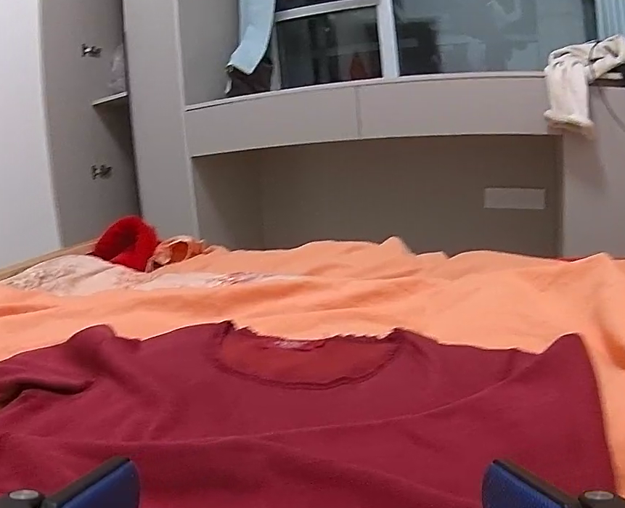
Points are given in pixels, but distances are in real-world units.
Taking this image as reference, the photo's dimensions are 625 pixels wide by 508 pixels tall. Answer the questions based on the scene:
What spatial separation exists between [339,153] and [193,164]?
2.197ft

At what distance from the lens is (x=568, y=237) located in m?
1.60

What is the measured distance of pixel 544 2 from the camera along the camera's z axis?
87.99 inches

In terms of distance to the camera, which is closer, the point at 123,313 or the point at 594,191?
the point at 123,313

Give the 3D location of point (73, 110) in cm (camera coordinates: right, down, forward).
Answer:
(-104.8, -66.6, 217.2)

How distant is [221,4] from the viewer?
2.24m

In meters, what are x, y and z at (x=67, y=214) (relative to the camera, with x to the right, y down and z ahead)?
(-1.060, -0.199, 2.177)

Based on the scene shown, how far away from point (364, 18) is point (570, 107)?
131.7 cm

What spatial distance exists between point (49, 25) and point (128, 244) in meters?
1.29

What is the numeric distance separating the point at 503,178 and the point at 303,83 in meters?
1.11

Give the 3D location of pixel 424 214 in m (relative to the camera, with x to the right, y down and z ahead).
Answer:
(0.486, -0.179, 2.319)

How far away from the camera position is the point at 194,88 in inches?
82.61

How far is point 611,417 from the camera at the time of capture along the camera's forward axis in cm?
27.1

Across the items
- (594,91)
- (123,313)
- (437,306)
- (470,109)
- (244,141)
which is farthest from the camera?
(244,141)

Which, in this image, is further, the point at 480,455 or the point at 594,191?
the point at 594,191

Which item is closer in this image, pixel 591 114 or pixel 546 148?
pixel 591 114

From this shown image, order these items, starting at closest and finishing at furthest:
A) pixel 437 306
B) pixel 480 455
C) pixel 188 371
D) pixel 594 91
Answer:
pixel 480 455 < pixel 188 371 < pixel 437 306 < pixel 594 91

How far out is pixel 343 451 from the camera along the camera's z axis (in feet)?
0.94

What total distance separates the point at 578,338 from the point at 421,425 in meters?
0.13

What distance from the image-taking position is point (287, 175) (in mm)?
2519

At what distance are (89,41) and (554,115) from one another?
1.98 metres

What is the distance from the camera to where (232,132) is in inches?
79.47

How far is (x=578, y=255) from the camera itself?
1594 mm
